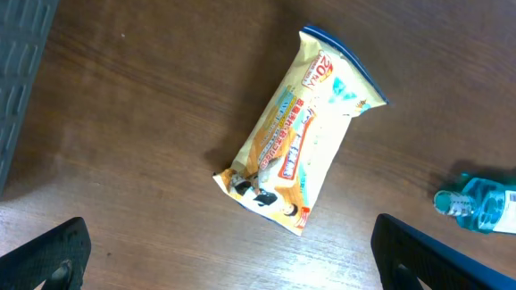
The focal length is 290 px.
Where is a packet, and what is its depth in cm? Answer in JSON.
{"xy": [328, 90], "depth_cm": 30.8}
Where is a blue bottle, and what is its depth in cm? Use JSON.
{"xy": [483, 206], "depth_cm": 36.7}
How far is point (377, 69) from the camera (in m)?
0.36
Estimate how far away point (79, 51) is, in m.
0.30
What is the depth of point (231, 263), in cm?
36.6
